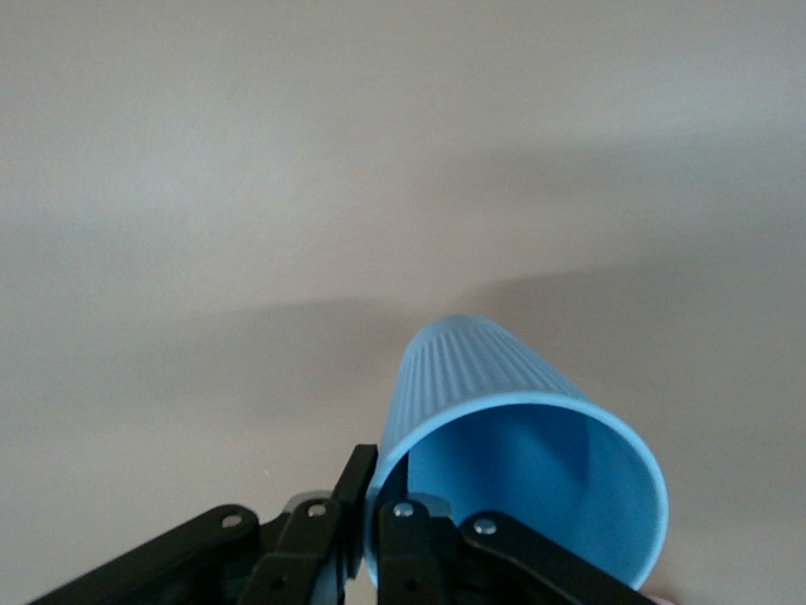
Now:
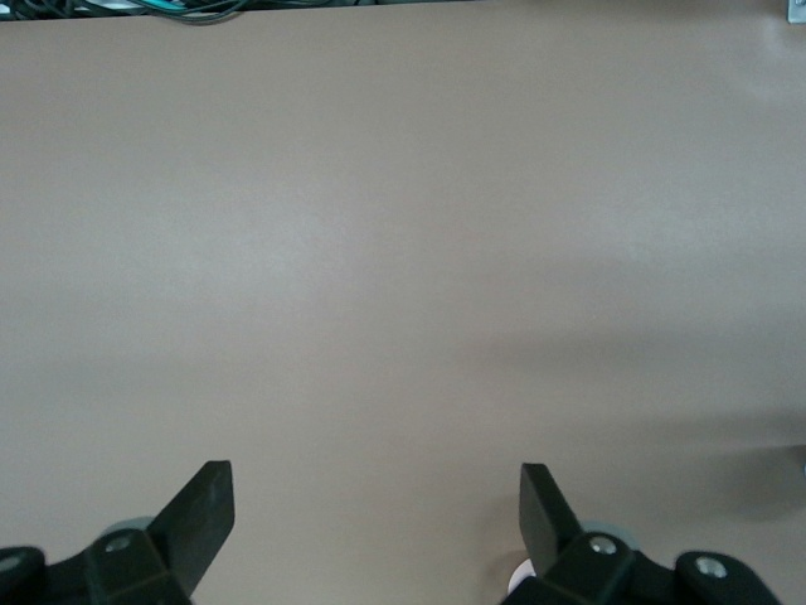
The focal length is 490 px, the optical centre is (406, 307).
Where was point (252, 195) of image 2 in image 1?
[87, 47]
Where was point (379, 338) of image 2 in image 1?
[351, 296]
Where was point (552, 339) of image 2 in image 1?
[646, 279]
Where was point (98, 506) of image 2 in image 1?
out of view
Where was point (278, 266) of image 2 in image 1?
[160, 182]
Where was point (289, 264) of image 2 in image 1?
[177, 176]
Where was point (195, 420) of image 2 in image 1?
[67, 446]
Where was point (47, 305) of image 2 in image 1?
out of view
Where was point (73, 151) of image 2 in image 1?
out of view
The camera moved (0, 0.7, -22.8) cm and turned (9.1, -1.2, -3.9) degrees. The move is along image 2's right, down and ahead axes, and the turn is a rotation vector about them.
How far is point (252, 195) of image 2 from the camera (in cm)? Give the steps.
In image 1: (87, 47)
Lens distortion: small
Corrected for the turn = (87, 47) rotated by (-9.1, 1.2, 3.9) degrees = (137, 124)
Shift in x = 137 - 252 = -115 px
Pixels from centre = 137 - 406 = -269 px
Depth = (focal length · move right - pixels from centre · move ahead) / shift = (490 · 0 - (-269) · (-22.8)) / (-115) = (0 - 6133.2) / (-115) = -6133.2 / (-115) = 53.3 cm
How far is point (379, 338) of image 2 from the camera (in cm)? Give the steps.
In image 1: (351, 296)
Lens distortion: small
Corrected for the turn = (351, 296) rotated by (-9.1, 1.2, 3.9) degrees = (359, 371)
Shift in y = 371 - 338 = 33 px
Pixels from centre = 371 - 307 = 64 px
Depth = (focal length · move down - pixels from centre · move ahead) / shift = (490 · 0.7 - 64 · (-22.8)) / 33 = (343 - (-1459.2)) / 33 = 1802.2 / 33 = 54.6 cm
